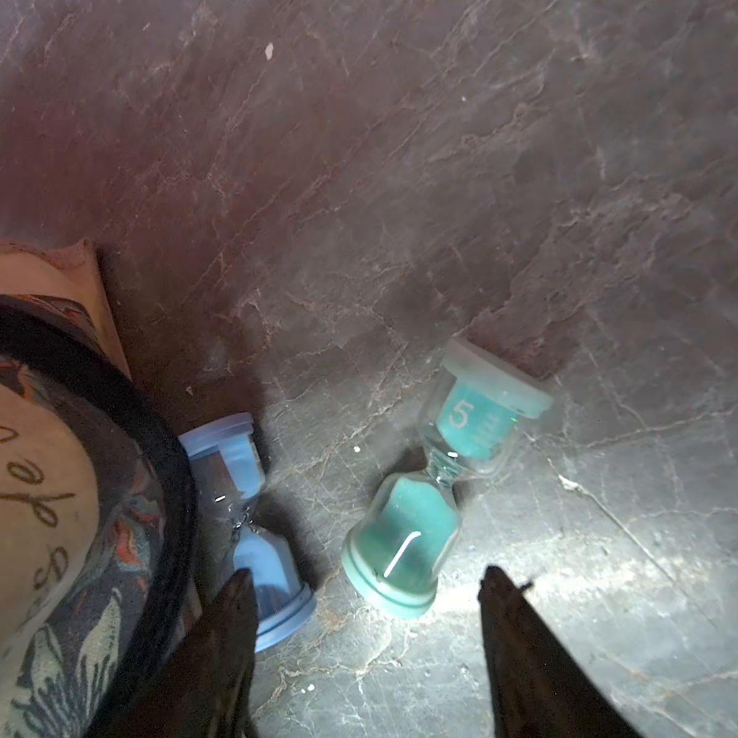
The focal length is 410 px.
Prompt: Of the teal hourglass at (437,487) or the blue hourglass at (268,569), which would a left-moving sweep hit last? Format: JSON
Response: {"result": "the blue hourglass"}

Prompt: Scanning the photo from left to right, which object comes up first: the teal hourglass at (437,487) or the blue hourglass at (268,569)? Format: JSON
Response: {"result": "the blue hourglass"}

